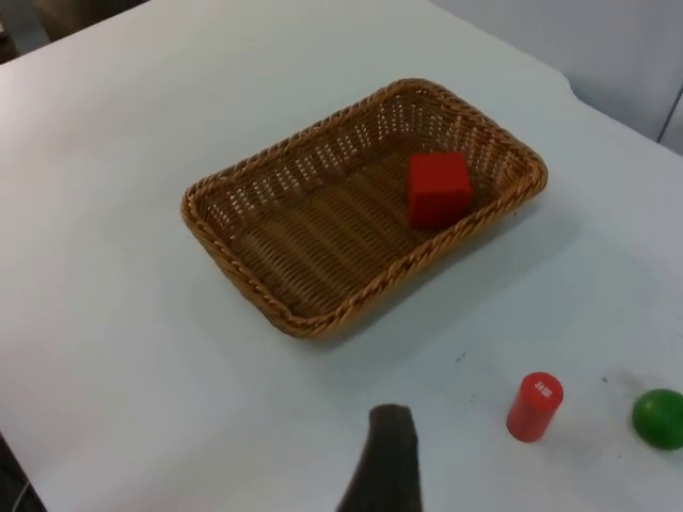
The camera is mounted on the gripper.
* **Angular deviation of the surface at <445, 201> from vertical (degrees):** 3
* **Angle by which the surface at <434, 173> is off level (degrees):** 0
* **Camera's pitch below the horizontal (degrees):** 51
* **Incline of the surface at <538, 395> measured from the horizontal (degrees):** 5
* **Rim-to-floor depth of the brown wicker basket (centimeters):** 5.3
